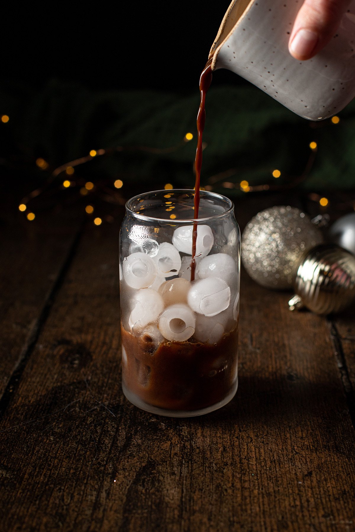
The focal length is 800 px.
The span of the glittery silver ornament at pixel (277,244) from edge to edge is 7 centimetres.
The physical length of the glass cup comes to roughly 14 centimetres.
From where the picture was taken, the glass cup is about 48 centimetres away.
The longest measurement of the pouring stream of coffee is around 13 centimetres.
